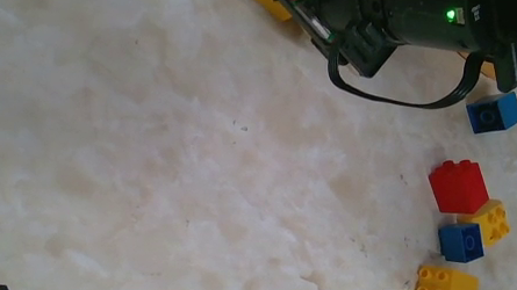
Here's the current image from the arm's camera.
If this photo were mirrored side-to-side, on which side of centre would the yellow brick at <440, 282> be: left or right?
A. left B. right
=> A.
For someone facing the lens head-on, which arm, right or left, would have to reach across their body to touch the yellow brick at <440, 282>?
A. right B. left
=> A.
